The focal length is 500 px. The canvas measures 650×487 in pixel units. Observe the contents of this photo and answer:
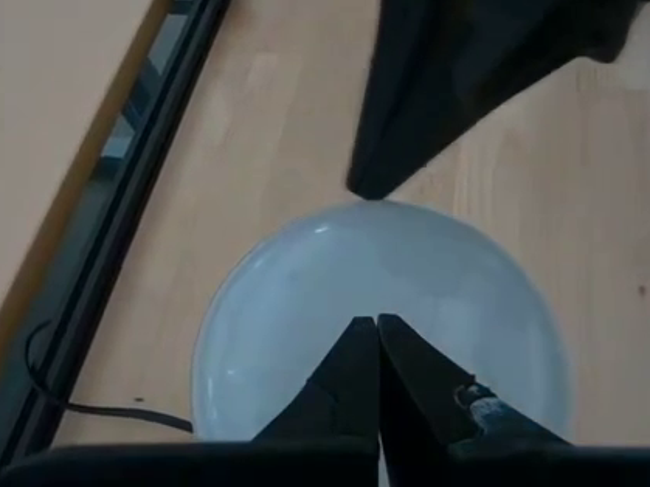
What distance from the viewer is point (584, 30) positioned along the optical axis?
128 millimetres

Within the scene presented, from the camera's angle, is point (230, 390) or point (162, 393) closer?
point (230, 390)

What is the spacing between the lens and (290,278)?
134 mm

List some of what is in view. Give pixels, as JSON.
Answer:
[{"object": "cable", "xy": [127, 413]}]

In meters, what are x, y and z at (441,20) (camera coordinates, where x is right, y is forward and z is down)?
(0.028, 0.122, -0.054)

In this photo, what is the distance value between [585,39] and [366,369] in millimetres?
109

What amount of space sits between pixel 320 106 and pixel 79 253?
0.642 feet

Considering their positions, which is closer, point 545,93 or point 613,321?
point 613,321

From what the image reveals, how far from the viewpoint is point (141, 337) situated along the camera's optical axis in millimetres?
314

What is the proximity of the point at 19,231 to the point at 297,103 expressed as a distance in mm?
221

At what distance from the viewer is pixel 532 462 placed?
0.041 m

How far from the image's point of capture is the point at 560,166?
1.060 feet

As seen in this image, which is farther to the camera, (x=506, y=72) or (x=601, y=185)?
(x=601, y=185)

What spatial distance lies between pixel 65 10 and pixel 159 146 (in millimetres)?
205

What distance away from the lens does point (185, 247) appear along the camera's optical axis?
337mm

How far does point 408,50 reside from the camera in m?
0.126

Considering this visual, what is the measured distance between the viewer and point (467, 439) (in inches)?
2.30

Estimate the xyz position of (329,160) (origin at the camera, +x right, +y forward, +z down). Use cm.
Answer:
(0.3, 35.0, -5.7)
